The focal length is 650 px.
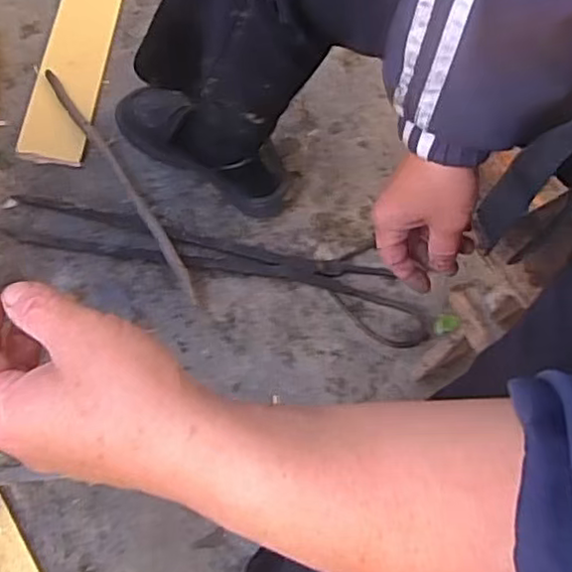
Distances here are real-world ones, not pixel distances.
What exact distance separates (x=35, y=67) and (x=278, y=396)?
552 millimetres

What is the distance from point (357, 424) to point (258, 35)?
362 mm

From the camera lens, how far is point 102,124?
81.2 centimetres

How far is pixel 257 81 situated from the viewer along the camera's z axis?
55.0 cm

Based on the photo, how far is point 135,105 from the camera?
75.6 cm

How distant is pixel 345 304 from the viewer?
731mm

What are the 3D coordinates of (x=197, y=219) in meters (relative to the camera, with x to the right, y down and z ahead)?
(-0.107, -0.080, 0.762)

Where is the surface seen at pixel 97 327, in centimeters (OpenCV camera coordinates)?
(-7.1, 1.5, 24.0)

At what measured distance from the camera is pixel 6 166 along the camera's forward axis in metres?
0.79

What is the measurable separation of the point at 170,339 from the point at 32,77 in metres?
0.42

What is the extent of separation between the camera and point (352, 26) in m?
0.47

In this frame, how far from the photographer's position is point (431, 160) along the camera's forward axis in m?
0.41

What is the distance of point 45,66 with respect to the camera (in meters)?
0.82

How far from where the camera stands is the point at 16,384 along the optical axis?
24.0 centimetres

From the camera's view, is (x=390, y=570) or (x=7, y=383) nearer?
(x=390, y=570)

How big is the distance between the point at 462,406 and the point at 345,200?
21.74 inches

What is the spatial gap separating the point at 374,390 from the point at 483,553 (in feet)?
1.64

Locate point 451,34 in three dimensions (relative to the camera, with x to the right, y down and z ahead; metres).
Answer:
(0.087, -0.135, 0.345)

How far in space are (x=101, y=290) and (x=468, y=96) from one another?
0.49 m
